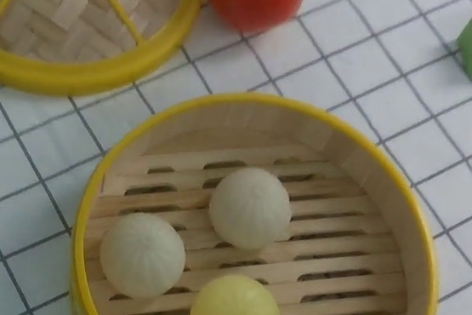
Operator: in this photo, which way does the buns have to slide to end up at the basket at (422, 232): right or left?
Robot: right
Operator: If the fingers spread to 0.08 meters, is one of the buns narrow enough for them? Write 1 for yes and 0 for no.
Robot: 1
